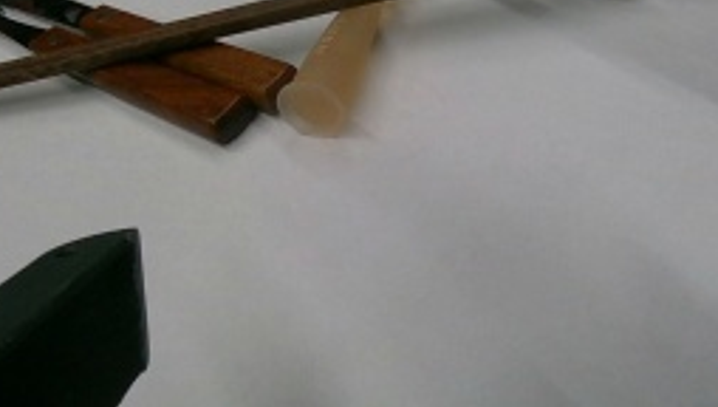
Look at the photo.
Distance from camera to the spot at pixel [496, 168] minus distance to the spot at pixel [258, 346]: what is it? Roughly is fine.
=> From the viewpoint, the spot at pixel [496, 168] is farther than the spot at pixel [258, 346] by approximately 2 cm.
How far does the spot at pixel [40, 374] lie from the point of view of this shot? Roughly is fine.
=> The range from the camera to the spot at pixel [40, 374] is 6 cm.
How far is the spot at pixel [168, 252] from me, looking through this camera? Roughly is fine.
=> From where the picture was taken, the spot at pixel [168, 252] is about 16 cm away.
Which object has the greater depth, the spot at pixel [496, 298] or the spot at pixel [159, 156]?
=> Comparing how far the spot at pixel [496, 298] and the spot at pixel [159, 156] are from the camera, the farther is the spot at pixel [159, 156].
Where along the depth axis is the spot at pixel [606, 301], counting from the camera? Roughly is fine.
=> The spot at pixel [606, 301] has a depth from the camera of 14 cm.
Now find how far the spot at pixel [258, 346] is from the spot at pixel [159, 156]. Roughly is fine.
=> As the crow flies, the spot at pixel [159, 156] to the spot at pixel [258, 346] is 8 cm.
